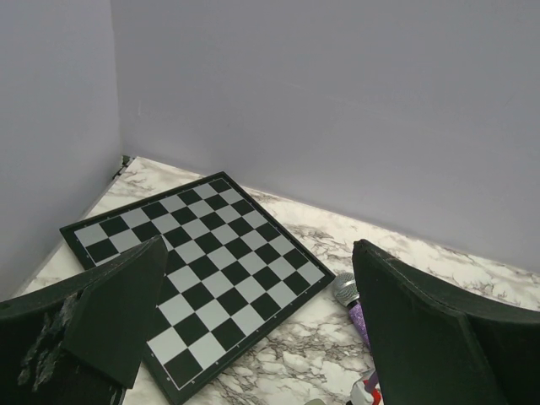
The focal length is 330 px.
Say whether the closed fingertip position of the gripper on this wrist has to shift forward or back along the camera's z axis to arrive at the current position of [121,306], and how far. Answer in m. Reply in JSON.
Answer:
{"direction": "back", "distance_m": 0.043}

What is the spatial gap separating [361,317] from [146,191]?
0.444 meters

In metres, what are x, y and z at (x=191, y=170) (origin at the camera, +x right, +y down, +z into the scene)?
(-0.171, -0.078, 0.705)

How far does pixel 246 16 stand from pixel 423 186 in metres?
0.450

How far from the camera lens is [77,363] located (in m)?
0.082

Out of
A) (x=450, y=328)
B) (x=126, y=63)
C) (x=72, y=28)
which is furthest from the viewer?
(x=126, y=63)

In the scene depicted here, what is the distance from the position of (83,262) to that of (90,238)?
0.045m

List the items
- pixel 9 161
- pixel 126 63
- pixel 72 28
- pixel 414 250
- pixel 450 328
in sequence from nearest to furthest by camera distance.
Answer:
1. pixel 450 328
2. pixel 9 161
3. pixel 72 28
4. pixel 126 63
5. pixel 414 250

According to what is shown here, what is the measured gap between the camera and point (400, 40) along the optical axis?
0.502 metres

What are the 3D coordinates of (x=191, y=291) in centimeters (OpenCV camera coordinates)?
(-11.6, 12.3, 47.8)

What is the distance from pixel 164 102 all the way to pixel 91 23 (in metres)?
0.170

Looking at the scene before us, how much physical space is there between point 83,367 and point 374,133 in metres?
0.595

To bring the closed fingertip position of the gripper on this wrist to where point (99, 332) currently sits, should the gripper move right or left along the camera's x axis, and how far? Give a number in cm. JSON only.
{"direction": "left", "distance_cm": 4.2}

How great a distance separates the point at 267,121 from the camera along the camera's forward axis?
61.9 cm

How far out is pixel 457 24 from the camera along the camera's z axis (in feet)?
1.569

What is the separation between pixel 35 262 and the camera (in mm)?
498

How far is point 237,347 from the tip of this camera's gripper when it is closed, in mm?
335

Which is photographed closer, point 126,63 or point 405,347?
point 405,347

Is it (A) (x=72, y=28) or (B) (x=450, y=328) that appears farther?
(A) (x=72, y=28)

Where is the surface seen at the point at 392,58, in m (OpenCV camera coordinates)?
(0.191, -0.235, 0.520)

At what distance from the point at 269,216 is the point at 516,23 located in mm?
480

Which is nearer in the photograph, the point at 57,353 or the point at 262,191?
the point at 57,353

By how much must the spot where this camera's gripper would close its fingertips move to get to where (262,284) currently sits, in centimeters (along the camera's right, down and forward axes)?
(-0.8, 10.4, 36.8)

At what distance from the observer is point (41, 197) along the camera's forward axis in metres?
0.478

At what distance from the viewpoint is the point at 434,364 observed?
3.01 inches

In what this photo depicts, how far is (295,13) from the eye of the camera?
500 millimetres

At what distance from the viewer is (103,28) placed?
20.53 inches
